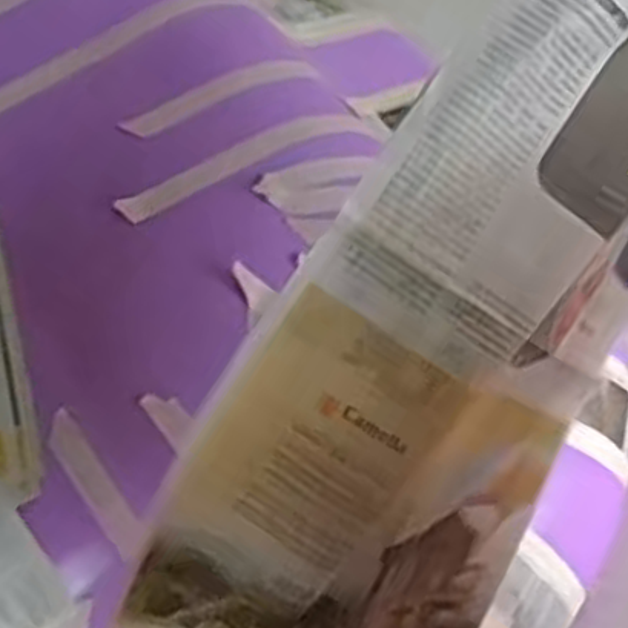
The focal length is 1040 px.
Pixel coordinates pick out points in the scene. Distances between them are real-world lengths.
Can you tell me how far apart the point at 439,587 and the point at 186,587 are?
0.595 feet

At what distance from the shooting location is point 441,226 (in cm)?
40.4

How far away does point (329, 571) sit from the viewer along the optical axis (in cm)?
43.6

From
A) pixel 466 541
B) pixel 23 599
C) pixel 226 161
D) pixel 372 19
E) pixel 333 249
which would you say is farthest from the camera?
pixel 372 19

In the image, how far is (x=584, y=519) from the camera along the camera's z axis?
1.341 meters

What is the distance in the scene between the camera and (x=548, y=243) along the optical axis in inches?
16.54

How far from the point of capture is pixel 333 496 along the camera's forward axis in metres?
0.429

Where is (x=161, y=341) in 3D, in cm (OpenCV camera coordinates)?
(-12.2, 2.1, 85.7)

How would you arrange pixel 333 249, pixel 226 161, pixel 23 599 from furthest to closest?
pixel 226 161 → pixel 23 599 → pixel 333 249

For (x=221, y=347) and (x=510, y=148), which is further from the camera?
(x=221, y=347)

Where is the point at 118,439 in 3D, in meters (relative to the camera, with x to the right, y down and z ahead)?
(-0.150, 0.097, 0.829)

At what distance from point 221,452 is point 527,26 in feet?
0.676

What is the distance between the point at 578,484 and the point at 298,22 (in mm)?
695

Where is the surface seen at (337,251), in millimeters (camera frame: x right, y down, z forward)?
(9, -25, 401)

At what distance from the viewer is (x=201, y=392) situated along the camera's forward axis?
2.808 feet

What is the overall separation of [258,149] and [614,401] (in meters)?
0.450

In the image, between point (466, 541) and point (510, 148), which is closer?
point (510, 148)

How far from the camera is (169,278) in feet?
2.862

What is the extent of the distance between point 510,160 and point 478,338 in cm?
7.4

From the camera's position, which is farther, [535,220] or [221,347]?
[221,347]

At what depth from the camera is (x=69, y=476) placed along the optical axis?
81.9 cm

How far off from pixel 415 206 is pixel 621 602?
1058 millimetres

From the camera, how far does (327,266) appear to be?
1.322 feet
